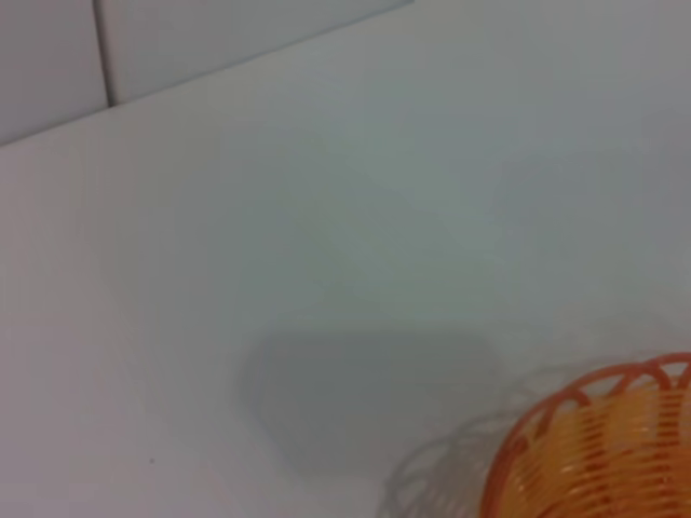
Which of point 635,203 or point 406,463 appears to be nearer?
point 406,463

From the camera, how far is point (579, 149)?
1.158ft

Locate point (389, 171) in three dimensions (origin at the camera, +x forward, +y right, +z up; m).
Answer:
(0.324, 0.025, 0.045)

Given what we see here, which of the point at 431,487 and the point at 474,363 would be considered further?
the point at 474,363

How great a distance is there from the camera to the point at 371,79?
14.35 inches

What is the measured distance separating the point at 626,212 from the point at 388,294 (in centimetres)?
13.7

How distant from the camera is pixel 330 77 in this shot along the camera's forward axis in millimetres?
360

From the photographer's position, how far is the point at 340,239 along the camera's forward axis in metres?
0.294

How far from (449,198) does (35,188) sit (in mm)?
188

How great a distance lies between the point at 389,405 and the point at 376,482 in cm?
3.0

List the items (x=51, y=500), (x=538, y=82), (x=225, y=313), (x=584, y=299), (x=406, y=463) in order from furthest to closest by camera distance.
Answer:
(x=538, y=82) → (x=584, y=299) → (x=225, y=313) → (x=406, y=463) → (x=51, y=500)

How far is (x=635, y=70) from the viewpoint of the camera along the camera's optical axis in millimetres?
404

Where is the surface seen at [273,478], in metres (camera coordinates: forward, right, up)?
(0.226, -0.022, -0.074)

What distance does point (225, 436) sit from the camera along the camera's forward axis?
23.3 centimetres

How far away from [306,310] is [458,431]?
0.076 meters

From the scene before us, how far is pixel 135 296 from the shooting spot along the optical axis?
263mm

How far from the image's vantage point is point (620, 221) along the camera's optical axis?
0.324m

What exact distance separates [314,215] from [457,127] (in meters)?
0.102

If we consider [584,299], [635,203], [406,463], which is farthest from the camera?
[635,203]

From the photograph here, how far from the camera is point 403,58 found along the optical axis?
379 mm

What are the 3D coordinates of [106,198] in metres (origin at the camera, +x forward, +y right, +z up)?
(0.290, -0.101, 0.028)

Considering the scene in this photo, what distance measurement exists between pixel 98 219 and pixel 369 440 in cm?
14.7
